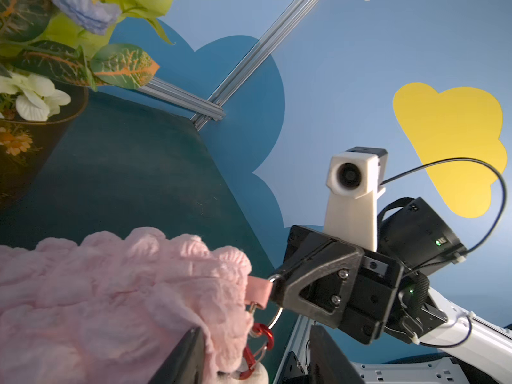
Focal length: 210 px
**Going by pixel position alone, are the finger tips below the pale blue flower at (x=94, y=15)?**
yes

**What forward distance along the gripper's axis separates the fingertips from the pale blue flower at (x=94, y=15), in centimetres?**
14.5 cm

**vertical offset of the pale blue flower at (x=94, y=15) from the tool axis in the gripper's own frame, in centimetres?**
13.7 cm up

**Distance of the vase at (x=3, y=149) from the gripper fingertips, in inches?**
10.4 in

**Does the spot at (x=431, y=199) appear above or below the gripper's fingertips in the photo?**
above

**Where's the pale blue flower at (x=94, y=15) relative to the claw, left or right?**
left

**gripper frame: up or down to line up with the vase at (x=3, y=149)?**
up

